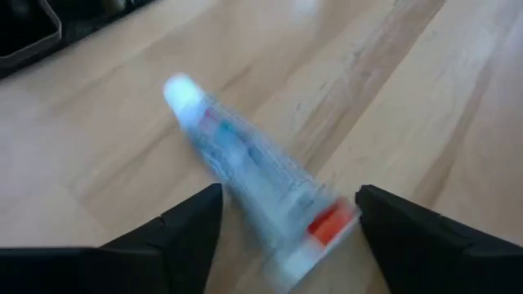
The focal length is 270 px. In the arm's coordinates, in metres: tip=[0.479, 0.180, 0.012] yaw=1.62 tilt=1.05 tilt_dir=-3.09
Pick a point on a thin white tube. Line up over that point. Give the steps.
Thin white tube: at (254, 171)
Going straight down, the gripper lands at: (289, 194)
Offset right in the image ≈ -0.014 m
Offset up in the image ≈ 0.000 m
Image right, in the arm's axes = (cos(yaw), sin(yaw)) = (cos(1.62), sin(1.62)) = (-0.049, 0.999)
Image up, in the arm's axes = (-sin(yaw), cos(yaw)) = (-0.999, -0.049)
Move = offset right × image right + offset up × image up = -0.014 × (-0.049, 0.999) + 0.000 × (-0.999, -0.049) = (0.001, -0.014) m
Target = tip + move = (0.479, 0.180) + (0.001, -0.014) = (0.480, 0.166) m
Distance to move = √(0.001² + (-0.014)²) = 0.014 m
Already lined up (within 0.02 m)? 0.014 < 0.02, so yes
